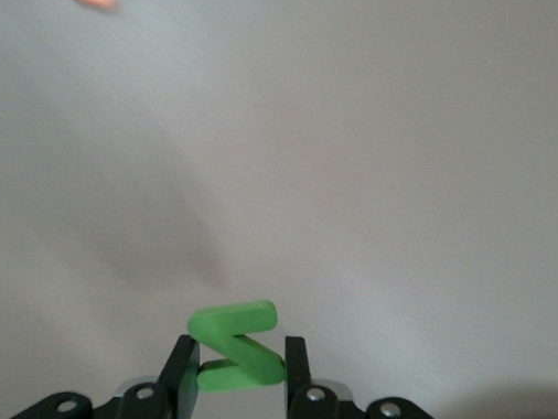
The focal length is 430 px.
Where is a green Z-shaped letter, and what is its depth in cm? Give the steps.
Position in the image: (234, 346)
Edge pixels: (230, 304), (242, 388)
Size in pixels = sqrt((242 - 230)^2 + (388 - 304)^2) = 85 px
True size: about 3.2 cm
Depth = focal length * true size / size in pixels = 430 * 3.2 / 85 = 16.2 cm
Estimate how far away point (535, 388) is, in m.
0.240
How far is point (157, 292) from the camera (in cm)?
20.7
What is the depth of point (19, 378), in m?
0.201
